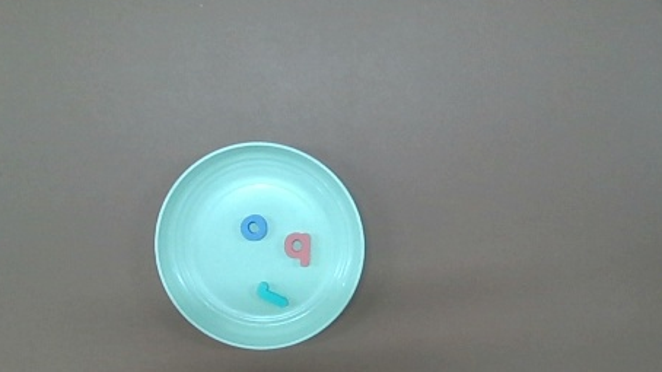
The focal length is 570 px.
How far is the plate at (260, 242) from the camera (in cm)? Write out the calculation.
Real size ≈ 19.6 cm
Edges: (185, 171), (332, 319)
Size in pixels = √((332 − 185)² + (319 − 171)²) = 209 px
Distance = focal length × real size / size in pixels = 570 × 19.6 / 209 = 53.5 cm
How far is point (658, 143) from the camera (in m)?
0.544
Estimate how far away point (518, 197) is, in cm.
55.2
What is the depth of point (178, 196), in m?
0.529
